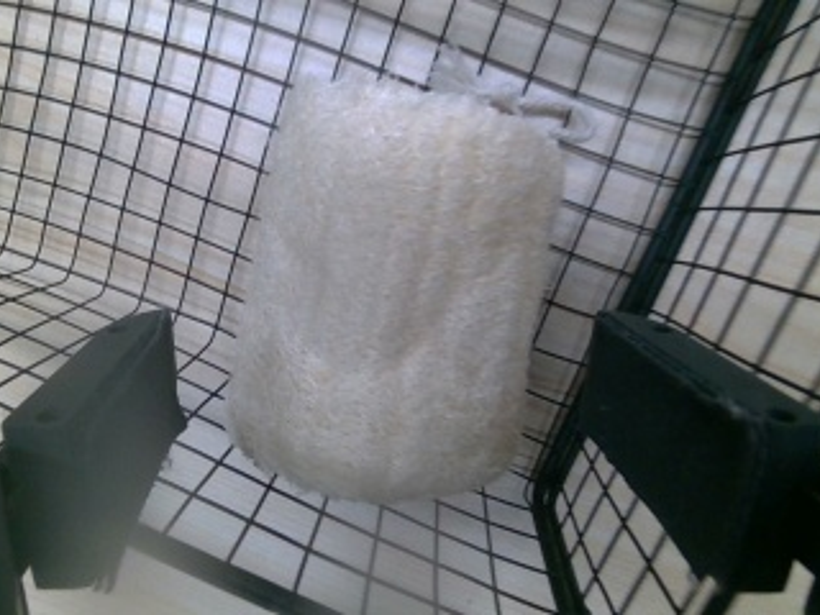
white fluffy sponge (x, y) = column 398, row 295
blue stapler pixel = no blue stapler in view
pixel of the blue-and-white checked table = blue-and-white checked table not found
